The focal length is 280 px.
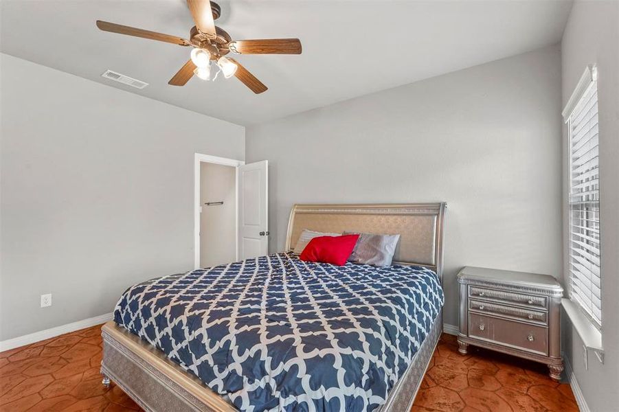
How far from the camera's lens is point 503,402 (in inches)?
76.6

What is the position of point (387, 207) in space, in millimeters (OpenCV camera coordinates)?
(908, 20, 3320)

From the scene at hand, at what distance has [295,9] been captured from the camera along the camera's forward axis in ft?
6.81

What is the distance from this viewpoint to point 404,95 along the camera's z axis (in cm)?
332

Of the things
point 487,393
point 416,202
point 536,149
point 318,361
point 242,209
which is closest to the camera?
point 318,361

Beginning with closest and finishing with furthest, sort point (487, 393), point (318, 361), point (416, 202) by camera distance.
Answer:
1. point (318, 361)
2. point (487, 393)
3. point (416, 202)

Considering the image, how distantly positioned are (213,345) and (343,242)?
188 cm

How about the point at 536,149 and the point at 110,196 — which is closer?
the point at 536,149

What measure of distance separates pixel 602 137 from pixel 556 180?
4.06 ft

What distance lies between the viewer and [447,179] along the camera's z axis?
3.03 meters

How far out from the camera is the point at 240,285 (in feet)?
7.06

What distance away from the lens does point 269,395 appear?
45.8 inches

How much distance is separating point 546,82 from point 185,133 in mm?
4251

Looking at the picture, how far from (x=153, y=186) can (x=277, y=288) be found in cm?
264

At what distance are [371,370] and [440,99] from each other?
113 inches

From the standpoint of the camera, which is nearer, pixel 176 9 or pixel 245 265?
pixel 176 9

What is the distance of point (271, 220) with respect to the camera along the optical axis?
4.68m

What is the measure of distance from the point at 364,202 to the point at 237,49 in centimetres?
225

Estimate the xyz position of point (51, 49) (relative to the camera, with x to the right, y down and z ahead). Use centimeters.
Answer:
(-237, -144, 262)

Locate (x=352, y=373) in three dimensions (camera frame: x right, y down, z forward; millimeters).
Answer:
(180, 695, 1179)

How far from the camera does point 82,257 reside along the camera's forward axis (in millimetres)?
3186

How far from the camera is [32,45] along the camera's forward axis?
2555 millimetres

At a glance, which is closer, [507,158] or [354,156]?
[507,158]
